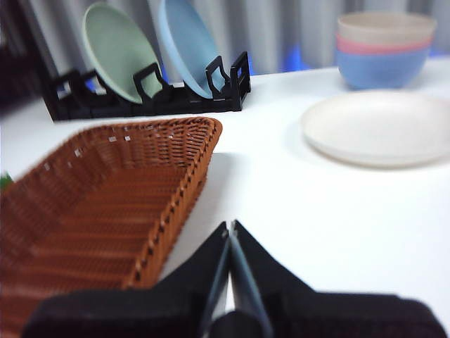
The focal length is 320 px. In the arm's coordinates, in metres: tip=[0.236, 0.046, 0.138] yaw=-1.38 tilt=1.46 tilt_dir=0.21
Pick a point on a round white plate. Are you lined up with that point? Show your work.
Round white plate: at (380, 127)
Where the gripper would land, going straight down: below the picture
Offset right in the picture ≈ 0.189 m
Offset up in the picture ≈ 0.315 m
Picture right, in the arm's axes = (cos(yaw), sin(yaw)) = (cos(-1.38), sin(-1.38)) = (0.190, -0.982)
Picture up, in the arm's axes = (-sin(yaw), cos(yaw)) = (0.982, 0.190)
Move = offset right × picture right + offset up × picture up = 0.189 × (0.190, -0.982) + 0.315 × (0.982, 0.190) = (0.345, -0.126) m
Goal = tip + move = (0.236, 0.046) + (0.345, -0.126) = (0.581, -0.080) m
Length of the move = √(0.345² + (-0.126)²) = 0.367 m
Lined up (within 0.02 m)? 0.367 ≥ 0.02, so no
